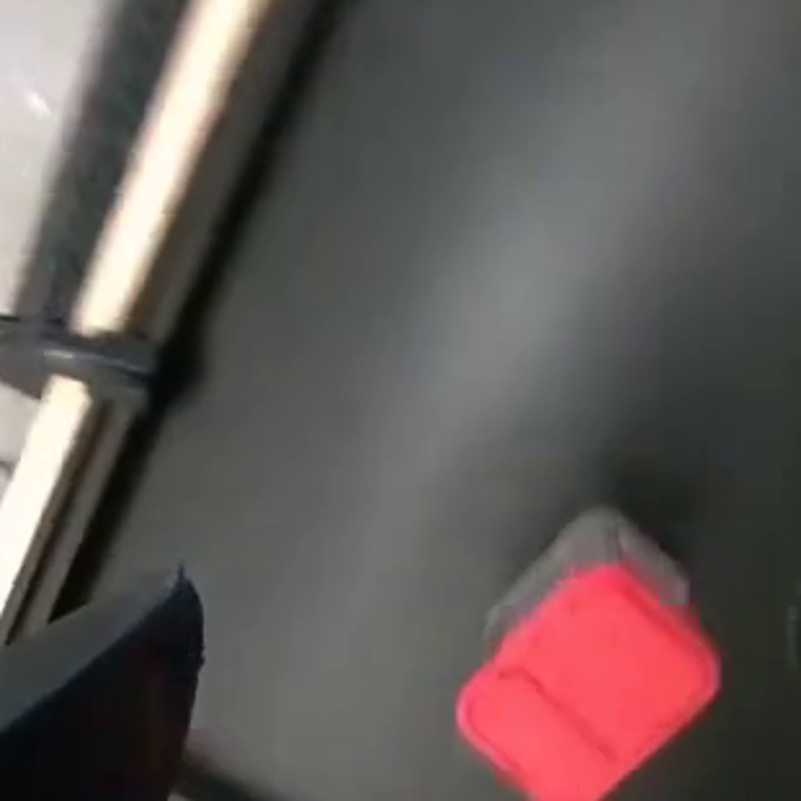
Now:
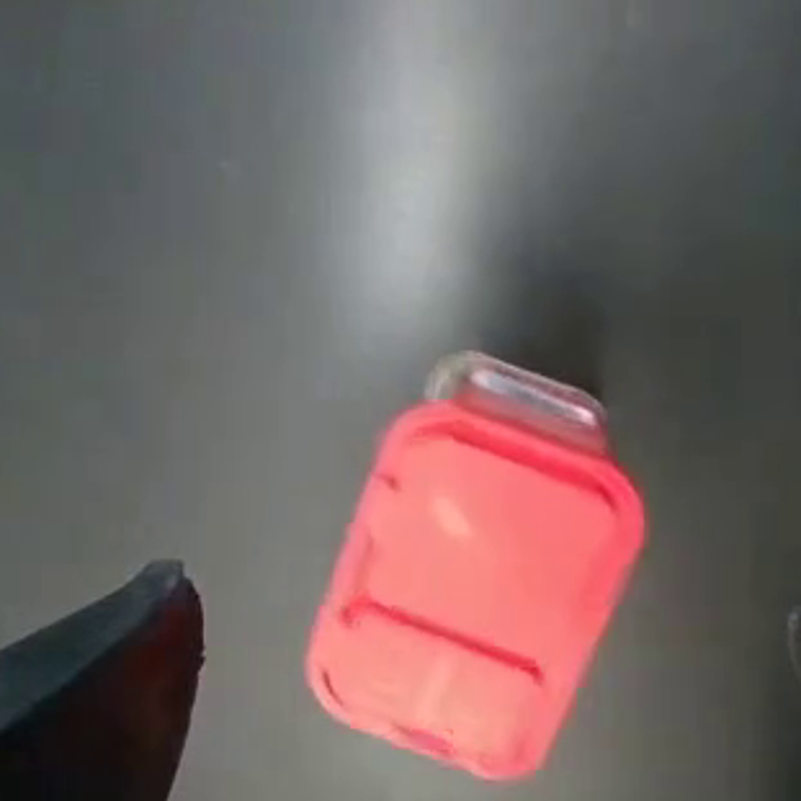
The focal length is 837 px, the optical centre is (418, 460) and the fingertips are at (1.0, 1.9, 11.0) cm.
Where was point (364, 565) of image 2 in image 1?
[528, 645]
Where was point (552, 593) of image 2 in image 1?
[641, 710]
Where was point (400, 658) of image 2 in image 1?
[525, 714]
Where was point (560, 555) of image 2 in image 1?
[654, 688]
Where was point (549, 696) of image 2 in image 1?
[610, 773]
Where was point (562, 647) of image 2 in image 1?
[632, 746]
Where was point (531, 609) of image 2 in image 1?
[622, 715]
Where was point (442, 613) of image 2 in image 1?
[564, 695]
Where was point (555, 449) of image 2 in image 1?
[668, 614]
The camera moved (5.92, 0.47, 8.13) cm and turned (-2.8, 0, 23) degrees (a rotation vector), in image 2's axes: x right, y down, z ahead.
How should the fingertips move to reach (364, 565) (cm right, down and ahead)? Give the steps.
Same point in image 1: (528, 645)
Lens distortion: small
Corrected for the turn = (528, 645) rotated by (2.8, 0, -23) degrees = (582, 547)
Shift in x = 582 - 364 = 218 px
Pixels from centre = 582 - 418 = 164 px
Depth = (focal length × move right - pixels from centre × move ahead) / shift = (837 × 5.92 - 164 × 8.13) / 218 = (4955.04 - 1333.32) / 218 = 3621.72 / 218 = 16.6 cm
Right of the camera = (x - centre x) × depth / focal length = (364 - 418) × 16.6 / 837 = -1.1 cm
Down from the camera = (y - centre y) × depth / focal length = (565 - 460) × 16.6 / 837 = 2.1 cm
From the fingertips = (right, down, depth) - fingertips = (-1.1, 2.1, 16.6) - (1.0, 1.9, 11.0) = (-2.1, 0.2, 5.6) cm
Would closing now pinch that exact spot? no
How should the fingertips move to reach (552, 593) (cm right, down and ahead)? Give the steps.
Same point in image 1: (641, 710)
Lens distortion: small
Corrected for the turn = (641, 710) rotated by (2.8, 0, -23) degrees = (710, 562)
Shift in x = 710 - 552 = 158 px
Pixels from centre = 710 - 418 = 292 px
Depth = (focal length × move right - pixels from centre × move ahead) / shift = (837 × 5.92 - 292 × 8.13) / 158 = (4955.04 - 2373.96) / 158 = 2581.08 / 158 = 16.3 cm
Right of the camera = (x - centre x) × depth / focal length = (552 - 418) × 16.3 / 837 = 2.6 cm
Down from the camera = (y - centre y) × depth / focal length = (593 - 460) × 16.3 / 837 = 2.6 cm
From the fingertips = (right, down, depth) - fingertips = (2.6, 2.6, 16.3) - (1.0, 1.9, 11.0) = (1.6, 0.7, 5.3) cm
Would closing now pinch that exact spot? no
